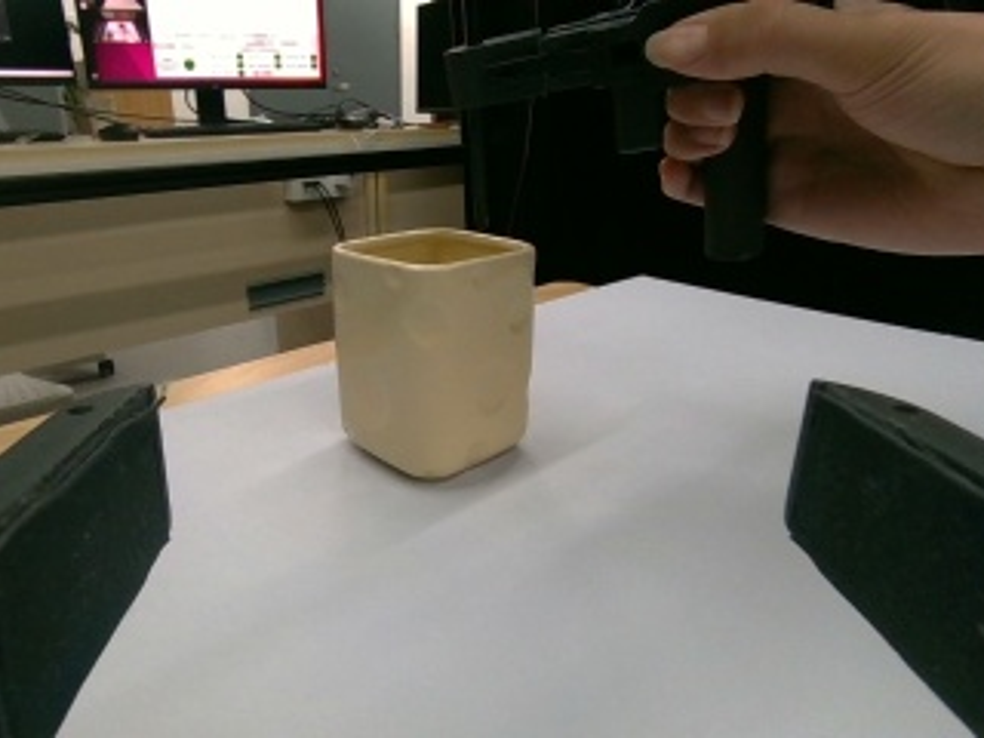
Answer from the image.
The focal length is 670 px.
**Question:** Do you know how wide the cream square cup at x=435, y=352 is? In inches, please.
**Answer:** 3.8 in

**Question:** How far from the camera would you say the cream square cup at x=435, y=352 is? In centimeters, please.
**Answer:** 29.7 cm.

